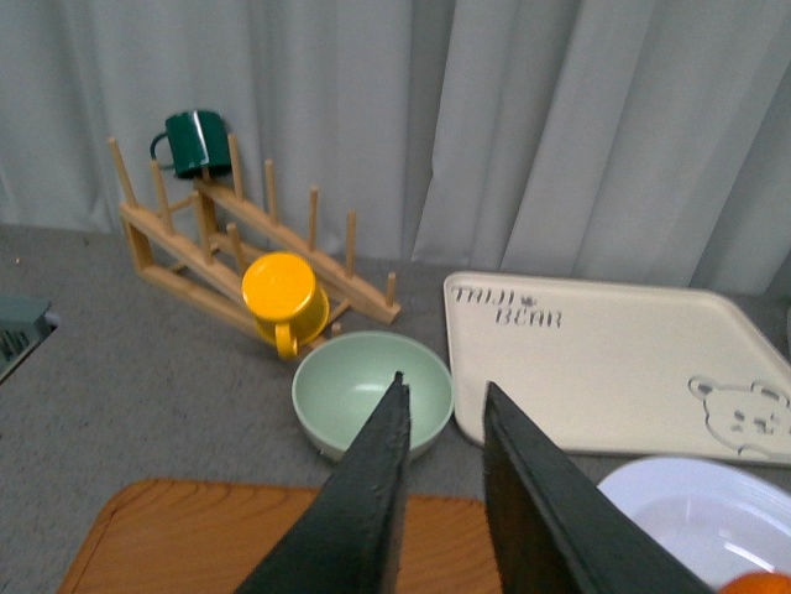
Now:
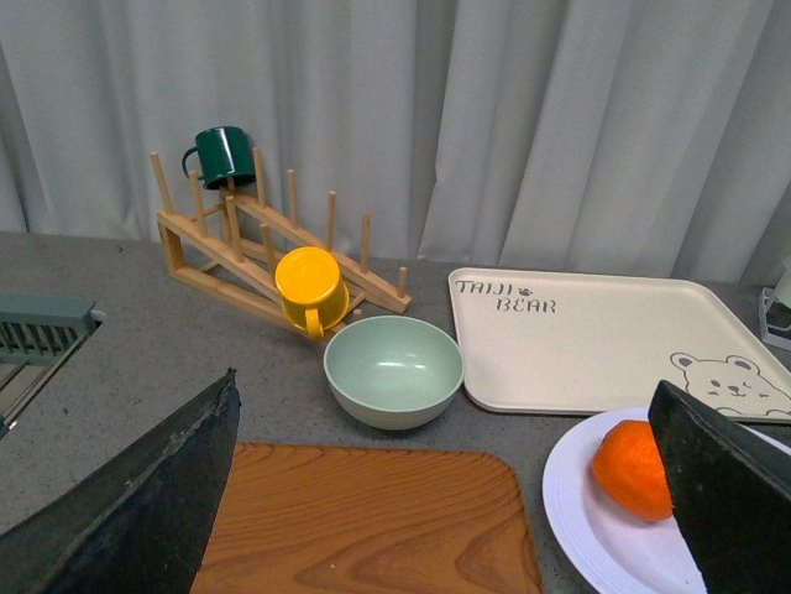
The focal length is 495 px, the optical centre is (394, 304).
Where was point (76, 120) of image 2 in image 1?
[32, 99]
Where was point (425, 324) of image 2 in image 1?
[411, 344]
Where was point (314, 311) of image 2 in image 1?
[285, 326]
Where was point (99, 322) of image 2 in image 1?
[53, 327]
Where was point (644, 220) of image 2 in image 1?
[663, 225]
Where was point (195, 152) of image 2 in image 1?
[165, 138]
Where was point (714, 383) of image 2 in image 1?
[738, 415]
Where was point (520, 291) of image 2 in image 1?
[523, 301]
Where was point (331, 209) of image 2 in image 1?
[314, 207]
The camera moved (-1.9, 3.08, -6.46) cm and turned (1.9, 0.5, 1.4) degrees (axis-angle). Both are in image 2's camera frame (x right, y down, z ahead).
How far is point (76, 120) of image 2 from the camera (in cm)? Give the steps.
Match in image 1: (32, 99)
Lens distortion: small
With the camera's turn undone = (32, 99) rotated by (-1.9, -0.5, -1.4) degrees = (25, 126)
Parallax in x = 25 - 76 = -51 px
Pixels from centre = 25 - 394 = -369 px
Depth = (focal length * move right - pixels from centre * move ahead) / parallax = (495 * (-1.9) - (-369) * (-6.46)) / (-51) = (-940.5 - 2383.74) / (-51) = -3324.24 / (-51) = 65.2 cm
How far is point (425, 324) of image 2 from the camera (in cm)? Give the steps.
Match in image 1: (411, 344)
Lens distortion: small
With the camera's turn undone = (411, 344) rotated by (-1.9, -0.5, -1.4) degrees = (408, 360)
Parallax in y = 360 - 324 = 36 px
Pixels from centre = 360 - 304 = 56 px
Depth = (focal length * move down - pixels from centre * move ahead) / parallax = (495 * 3.08 - 56 * (-6.46)) / 36 = (1524.6 - (-361.76)) / 36 = 1886.36 / 36 = 52.4 cm
